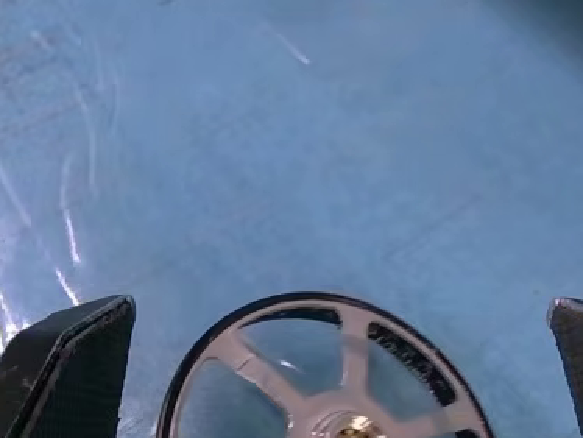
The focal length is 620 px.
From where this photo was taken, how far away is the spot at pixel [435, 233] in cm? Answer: 20.4
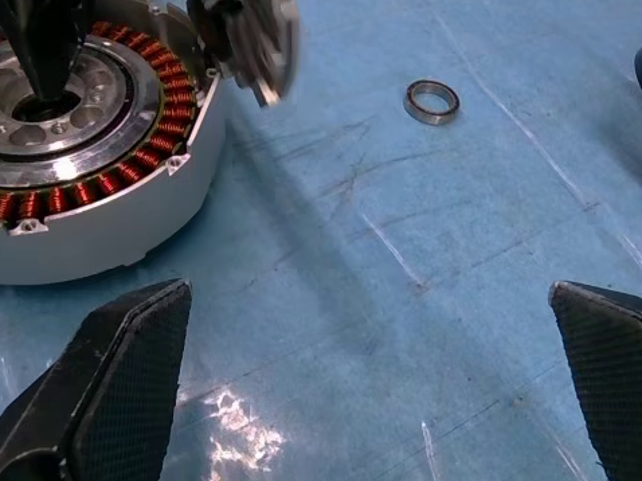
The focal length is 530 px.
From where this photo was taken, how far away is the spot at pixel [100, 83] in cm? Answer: 14.1
